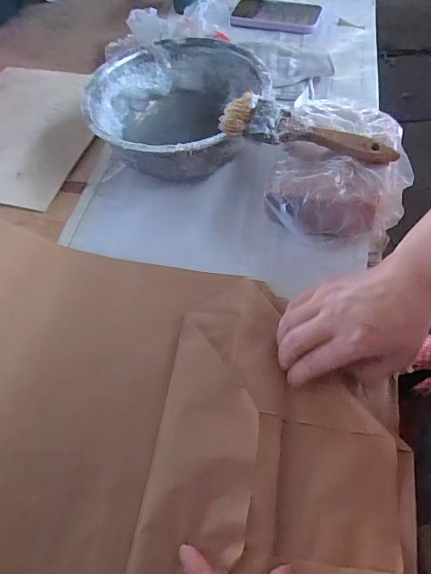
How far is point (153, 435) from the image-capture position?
12.28 inches

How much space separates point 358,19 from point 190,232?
522 millimetres

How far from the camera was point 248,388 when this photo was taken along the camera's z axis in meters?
0.315

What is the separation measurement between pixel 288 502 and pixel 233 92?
1.590ft

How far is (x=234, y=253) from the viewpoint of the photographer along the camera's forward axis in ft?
1.414

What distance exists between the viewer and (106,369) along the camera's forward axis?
13.65 inches

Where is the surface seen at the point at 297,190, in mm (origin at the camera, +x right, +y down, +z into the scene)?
(82, -96, 376)

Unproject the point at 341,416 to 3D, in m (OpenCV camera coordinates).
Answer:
(0.102, 0.105, 0.307)

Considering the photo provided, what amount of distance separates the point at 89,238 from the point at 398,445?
0.374m

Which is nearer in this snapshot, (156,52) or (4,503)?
(4,503)

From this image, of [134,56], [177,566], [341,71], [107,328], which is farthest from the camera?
[341,71]

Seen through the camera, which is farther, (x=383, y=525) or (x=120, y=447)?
(x=120, y=447)

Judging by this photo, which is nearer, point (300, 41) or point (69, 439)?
point (69, 439)

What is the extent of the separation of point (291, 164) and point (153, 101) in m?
0.259

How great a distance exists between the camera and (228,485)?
28.3 centimetres

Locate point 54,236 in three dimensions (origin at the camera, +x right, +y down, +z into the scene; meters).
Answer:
(-0.189, -0.060, 0.446)

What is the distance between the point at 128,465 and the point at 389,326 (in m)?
0.229

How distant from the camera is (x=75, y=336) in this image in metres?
0.363

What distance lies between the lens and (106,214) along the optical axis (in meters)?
0.458

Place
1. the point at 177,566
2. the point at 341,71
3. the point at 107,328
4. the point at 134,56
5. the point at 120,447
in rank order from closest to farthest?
the point at 177,566 → the point at 120,447 → the point at 107,328 → the point at 134,56 → the point at 341,71

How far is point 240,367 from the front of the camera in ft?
1.069

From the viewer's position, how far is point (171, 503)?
0.284 metres

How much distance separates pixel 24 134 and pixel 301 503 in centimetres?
58.3
